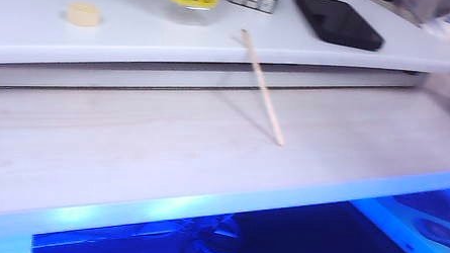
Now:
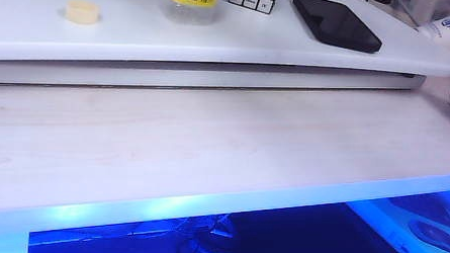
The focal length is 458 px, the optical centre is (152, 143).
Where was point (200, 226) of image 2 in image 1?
[204, 226]
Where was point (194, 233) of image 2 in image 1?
[198, 233]
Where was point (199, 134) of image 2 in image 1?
[202, 134]
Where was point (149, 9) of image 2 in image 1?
[150, 10]
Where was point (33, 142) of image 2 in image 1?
[36, 145]
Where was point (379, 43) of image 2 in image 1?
[382, 40]
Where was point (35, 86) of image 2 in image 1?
[38, 89]
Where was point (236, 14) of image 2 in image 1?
[237, 14]
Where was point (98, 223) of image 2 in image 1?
[101, 225]
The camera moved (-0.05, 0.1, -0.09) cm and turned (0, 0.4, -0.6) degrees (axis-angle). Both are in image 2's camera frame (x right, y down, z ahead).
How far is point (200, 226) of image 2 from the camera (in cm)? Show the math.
Same point in image 1: (204, 226)
Lens distortion: small
Corrected for the turn = (204, 226) rotated by (0, -0.4, 0.6) degrees = (200, 226)
Shift in x = 200 - 200 = 0 px, too small to triangulate
Depth by eye ≈ 138.5 cm
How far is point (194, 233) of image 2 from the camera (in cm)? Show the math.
Same point in image 1: (198, 233)
Lens distortion: small
Corrected for the turn = (198, 233) rotated by (0, -0.4, 0.6) degrees = (194, 233)
Shift in x = 194 - 194 = 0 px, too small to triangulate
Depth by eye ≈ 139.5 cm
